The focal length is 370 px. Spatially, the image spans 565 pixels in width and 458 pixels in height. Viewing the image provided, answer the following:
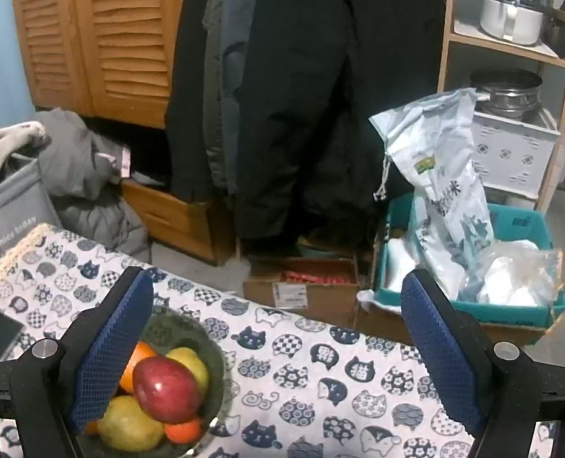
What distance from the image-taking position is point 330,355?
1.514 ft

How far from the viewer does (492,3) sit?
58.9 cm

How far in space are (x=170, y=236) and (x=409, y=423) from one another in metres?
0.878

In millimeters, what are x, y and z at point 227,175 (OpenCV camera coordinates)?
(-106, -102, 718)

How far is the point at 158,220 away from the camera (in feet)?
3.528

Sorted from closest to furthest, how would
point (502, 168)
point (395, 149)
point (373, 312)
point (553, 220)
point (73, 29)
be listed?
point (395, 149) < point (373, 312) < point (502, 168) < point (73, 29) < point (553, 220)

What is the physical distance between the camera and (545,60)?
1.848 feet

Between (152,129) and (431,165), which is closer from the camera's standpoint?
(431,165)

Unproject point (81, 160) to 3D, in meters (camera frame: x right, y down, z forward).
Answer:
(-0.519, -0.164, 0.857)

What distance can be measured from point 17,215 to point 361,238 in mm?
830

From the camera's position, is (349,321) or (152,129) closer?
(349,321)

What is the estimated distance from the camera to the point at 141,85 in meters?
0.811

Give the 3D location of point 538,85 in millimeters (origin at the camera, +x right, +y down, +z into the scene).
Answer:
(597, -307, 670)

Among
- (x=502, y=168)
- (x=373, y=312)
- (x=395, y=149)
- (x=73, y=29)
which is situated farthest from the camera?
(x=73, y=29)

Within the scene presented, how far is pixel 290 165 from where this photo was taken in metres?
0.667

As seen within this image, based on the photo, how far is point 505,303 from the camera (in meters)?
0.550

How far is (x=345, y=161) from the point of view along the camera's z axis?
0.702 meters

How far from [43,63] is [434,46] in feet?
3.704

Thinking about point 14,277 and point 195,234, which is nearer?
point 14,277

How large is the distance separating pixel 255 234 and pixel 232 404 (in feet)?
1.227

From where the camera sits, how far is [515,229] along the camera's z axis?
70.6cm

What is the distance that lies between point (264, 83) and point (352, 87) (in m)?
0.151

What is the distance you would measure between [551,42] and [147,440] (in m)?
1.069
